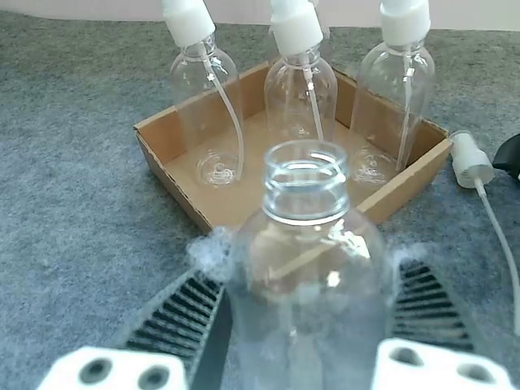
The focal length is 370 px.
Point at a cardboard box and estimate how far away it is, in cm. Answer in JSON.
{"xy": [226, 206], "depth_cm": 26.2}
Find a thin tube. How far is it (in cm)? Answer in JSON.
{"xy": [479, 186], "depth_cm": 25.0}
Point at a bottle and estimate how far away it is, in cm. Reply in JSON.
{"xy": [203, 72], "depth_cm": 21.7}
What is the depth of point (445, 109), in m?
0.314
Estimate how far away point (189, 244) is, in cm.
24.6
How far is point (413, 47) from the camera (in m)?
0.189
